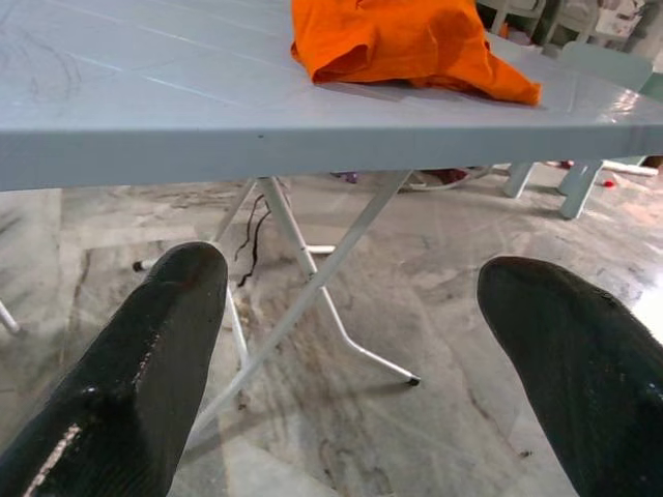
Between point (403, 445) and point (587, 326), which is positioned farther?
point (403, 445)

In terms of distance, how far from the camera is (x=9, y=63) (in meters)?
0.303

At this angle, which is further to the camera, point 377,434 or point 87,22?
point 377,434

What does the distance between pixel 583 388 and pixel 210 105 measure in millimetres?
307

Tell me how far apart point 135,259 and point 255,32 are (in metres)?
0.860

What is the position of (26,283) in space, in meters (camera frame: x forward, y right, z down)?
(1.031, -0.766, 0.087)

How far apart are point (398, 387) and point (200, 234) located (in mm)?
738

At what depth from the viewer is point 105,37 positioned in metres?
0.385

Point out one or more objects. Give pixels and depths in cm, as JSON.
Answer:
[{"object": "orange garment", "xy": [405, 36], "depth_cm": 38.3}]

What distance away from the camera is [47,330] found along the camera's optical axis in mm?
947

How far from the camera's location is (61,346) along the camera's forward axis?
0.927 meters

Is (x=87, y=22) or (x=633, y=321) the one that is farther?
(x=87, y=22)

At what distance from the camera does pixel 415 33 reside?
0.384 metres

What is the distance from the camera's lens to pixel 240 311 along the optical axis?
1.105 meters

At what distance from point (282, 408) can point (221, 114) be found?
30.29 inches

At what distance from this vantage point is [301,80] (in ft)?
1.285

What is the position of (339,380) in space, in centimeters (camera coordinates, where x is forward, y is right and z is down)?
(100.5, 0.5, 31.7)

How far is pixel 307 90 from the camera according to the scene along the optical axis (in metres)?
0.371
